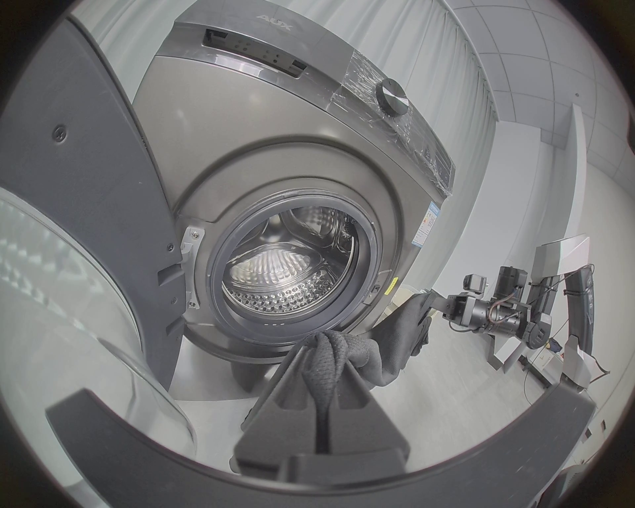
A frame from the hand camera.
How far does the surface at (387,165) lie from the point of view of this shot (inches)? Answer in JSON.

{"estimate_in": 10.0}

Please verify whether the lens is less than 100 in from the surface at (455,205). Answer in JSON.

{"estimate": true}

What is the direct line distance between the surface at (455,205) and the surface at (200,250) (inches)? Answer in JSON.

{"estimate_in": 85.6}

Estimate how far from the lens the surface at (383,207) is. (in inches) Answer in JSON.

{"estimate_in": 12.0}

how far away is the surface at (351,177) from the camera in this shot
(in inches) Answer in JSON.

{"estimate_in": 9.9}

